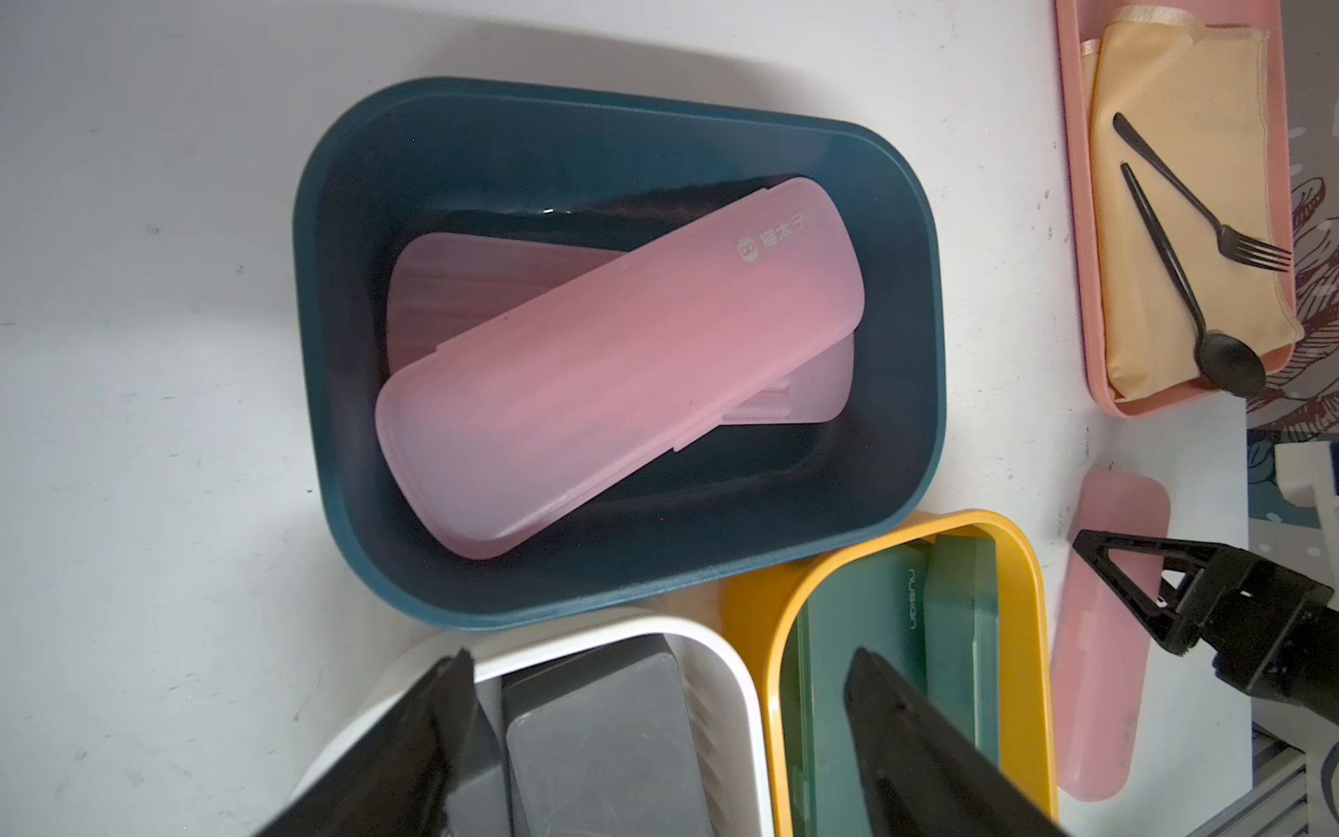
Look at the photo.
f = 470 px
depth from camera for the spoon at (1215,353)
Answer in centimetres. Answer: It's 38.1 centimetres away.
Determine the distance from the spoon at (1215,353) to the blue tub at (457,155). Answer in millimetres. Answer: 567 millimetres
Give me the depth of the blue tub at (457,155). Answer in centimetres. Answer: The camera is 17.2 centimetres from the blue tub at (457,155).
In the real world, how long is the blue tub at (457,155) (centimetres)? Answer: Maybe 24.4 centimetres.
